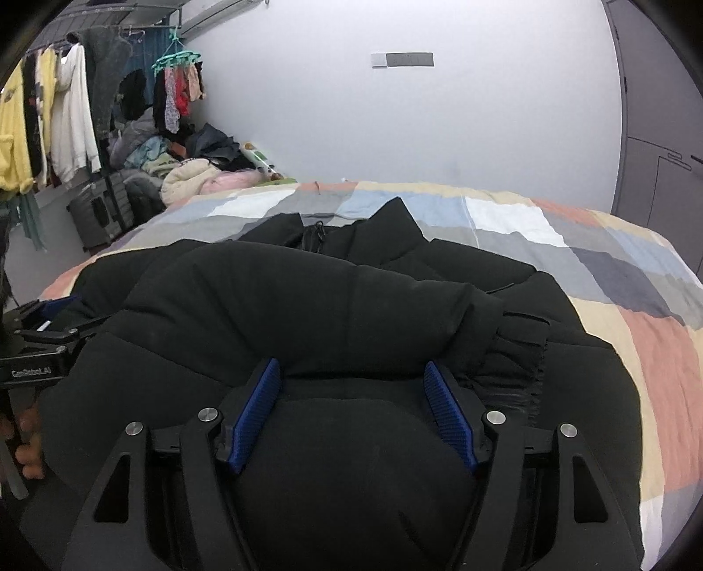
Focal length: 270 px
Is the spot at column 197, row 385 less than 40 millimetres away from where the picture was taken?
Answer: no
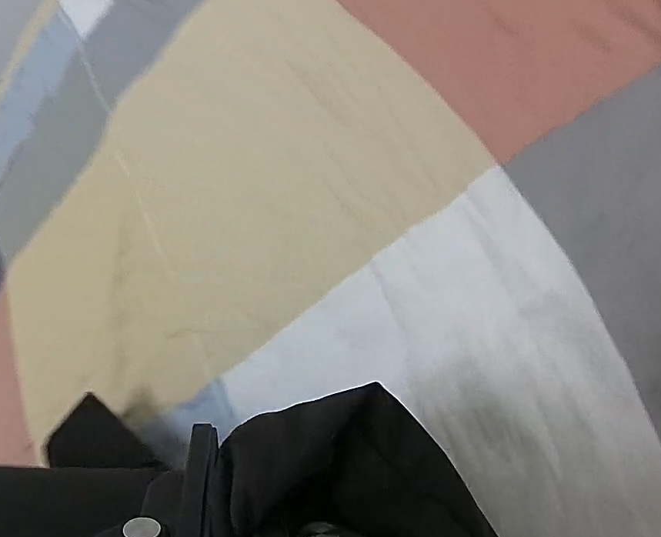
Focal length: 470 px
Is the bedspread located at column 268, row 127 less than 100 millimetres away from where the picture was taken?
Answer: no
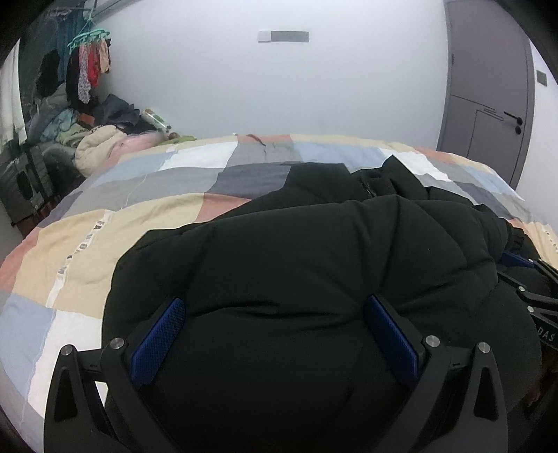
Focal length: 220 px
Is the spot at column 306, row 137 less than 300 millimetres away from where the picture was taken?
Answer: no
